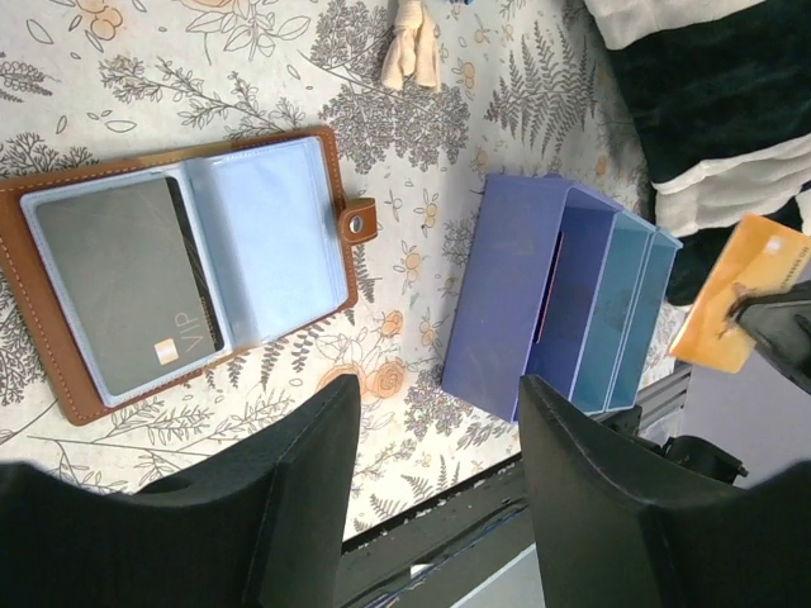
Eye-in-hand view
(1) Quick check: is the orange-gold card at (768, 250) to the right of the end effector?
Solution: yes
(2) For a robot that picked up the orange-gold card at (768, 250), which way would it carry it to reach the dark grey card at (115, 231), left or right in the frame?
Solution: left
